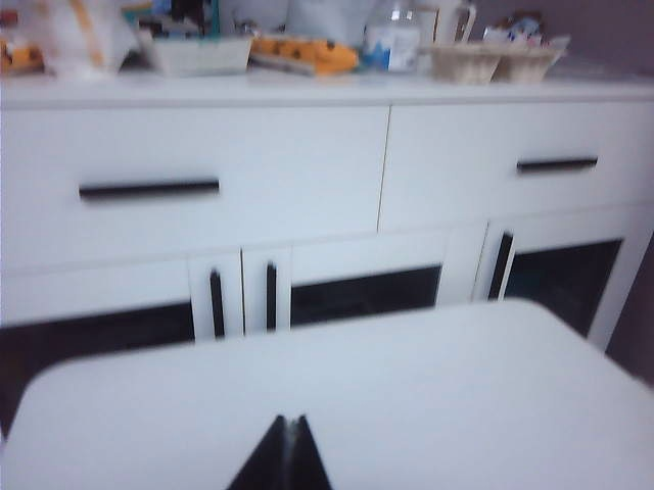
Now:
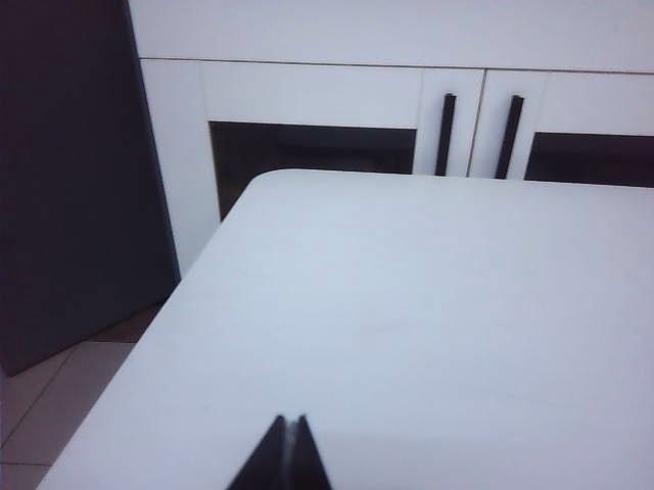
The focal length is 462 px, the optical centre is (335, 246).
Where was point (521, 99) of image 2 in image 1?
[274, 266]
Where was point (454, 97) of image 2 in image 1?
[218, 274]
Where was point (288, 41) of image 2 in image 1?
[44, 252]
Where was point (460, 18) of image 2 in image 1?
[210, 216]
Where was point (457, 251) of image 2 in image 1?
[232, 450]
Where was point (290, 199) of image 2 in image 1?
[71, 417]
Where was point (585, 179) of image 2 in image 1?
[337, 309]
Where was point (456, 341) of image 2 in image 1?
out of view
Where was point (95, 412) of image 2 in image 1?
out of view
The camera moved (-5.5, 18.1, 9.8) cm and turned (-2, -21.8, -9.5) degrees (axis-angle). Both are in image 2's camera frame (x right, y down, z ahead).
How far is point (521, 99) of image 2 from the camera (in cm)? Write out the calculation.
In image 1: (274, 266)
Lens distortion: small
With the camera's turn undone = (274, 266) rotated by (2, 21.8, 9.5) degrees = (451, 254)
Parallax in y = 254 - 99 = 155 px
Pixels from centre = 254 - 246 = 8 px
Depth = (focal length * move down - pixels from centre * move ahead) / parallax = (462 * 18.1 - 8 * 9.8) / 155 = (8362.2 - 78.4) / 155 = 8283.8 / 155 = 53.4 cm
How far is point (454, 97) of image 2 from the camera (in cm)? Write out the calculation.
In image 1: (218, 274)
Lens distortion: small
With the camera's turn undone = (218, 274) rotated by (2, 21.8, 9.5) degrees = (394, 253)
Parallax in y = 253 - 97 = 156 px
Pixels from centre = 253 - 246 = 7 px
Depth = (focal length * move down - pixels from centre * move ahead) / parallax = (462 * 18.1 - 7 * 9.8) / 156 = (8362.2 - 68.6) / 156 = 8293.6 / 156 = 53.2 cm
